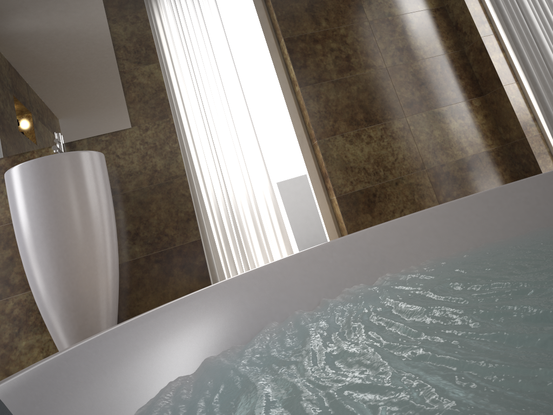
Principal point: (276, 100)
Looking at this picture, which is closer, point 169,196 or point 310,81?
point 169,196

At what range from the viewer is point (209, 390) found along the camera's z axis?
75 centimetres

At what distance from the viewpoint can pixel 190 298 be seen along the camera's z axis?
1.05 m

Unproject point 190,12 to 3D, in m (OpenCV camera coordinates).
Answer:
(-0.55, -0.56, 2.99)

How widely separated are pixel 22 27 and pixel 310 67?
1.75m

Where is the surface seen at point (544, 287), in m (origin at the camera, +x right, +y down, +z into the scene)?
(0.42, 0.29, 0.73)

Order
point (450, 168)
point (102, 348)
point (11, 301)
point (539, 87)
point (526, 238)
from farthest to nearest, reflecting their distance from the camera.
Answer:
point (450, 168) → point (539, 87) → point (11, 301) → point (526, 238) → point (102, 348)

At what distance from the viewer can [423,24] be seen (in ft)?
10.9

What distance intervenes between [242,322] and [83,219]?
4.35 feet

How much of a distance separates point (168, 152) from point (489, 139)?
2099 mm

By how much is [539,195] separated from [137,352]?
1.15m

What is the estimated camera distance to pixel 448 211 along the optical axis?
1.42 meters

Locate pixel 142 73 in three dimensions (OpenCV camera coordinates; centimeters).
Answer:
(-81, -16, 281)

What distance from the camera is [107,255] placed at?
2158 mm

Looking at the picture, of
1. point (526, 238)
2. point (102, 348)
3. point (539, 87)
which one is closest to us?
point (102, 348)

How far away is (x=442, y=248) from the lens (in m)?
1.33

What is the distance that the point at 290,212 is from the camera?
530 cm

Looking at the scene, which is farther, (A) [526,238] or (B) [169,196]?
(B) [169,196]

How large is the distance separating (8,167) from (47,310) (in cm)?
85

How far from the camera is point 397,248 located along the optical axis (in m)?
1.35

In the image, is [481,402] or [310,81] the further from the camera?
[310,81]

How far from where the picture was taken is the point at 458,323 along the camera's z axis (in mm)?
697

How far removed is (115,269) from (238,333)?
138 centimetres
